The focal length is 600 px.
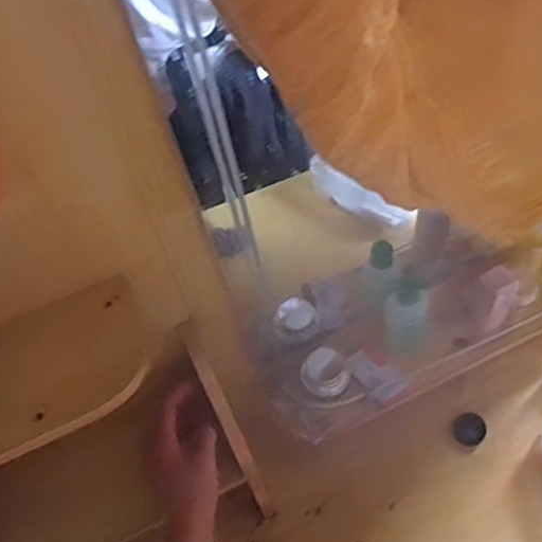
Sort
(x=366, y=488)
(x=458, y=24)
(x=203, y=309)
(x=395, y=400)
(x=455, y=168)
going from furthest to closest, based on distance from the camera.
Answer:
(x=366, y=488)
(x=395, y=400)
(x=203, y=309)
(x=455, y=168)
(x=458, y=24)

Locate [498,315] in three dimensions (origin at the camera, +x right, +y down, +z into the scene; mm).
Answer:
(256, 51, 654)

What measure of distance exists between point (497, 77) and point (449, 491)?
1.666 feet

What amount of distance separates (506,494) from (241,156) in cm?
51.2

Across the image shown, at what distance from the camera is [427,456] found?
708 millimetres

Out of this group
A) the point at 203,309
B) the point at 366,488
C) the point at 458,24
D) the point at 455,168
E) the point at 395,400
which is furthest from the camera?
the point at 366,488

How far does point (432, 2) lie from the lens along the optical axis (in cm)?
33.4

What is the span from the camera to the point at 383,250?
627 millimetres

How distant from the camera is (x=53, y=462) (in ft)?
2.163

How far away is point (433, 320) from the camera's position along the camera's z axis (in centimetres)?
68.6

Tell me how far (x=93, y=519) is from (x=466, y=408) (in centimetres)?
44.8

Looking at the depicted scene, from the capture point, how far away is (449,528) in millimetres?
662

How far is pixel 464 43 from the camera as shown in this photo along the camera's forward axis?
34.3 centimetres

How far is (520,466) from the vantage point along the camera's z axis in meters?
0.680

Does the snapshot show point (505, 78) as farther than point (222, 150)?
No

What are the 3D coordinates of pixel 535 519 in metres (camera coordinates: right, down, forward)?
(0.300, 0.281, 0.652)

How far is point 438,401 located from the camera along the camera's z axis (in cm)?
72.9

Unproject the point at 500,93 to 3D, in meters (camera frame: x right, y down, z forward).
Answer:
(0.142, -0.110, 0.361)

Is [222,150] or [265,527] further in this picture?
[265,527]

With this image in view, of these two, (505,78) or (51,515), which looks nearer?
(505,78)

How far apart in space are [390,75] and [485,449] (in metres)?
0.541

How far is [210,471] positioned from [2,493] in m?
0.218

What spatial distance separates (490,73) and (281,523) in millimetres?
543
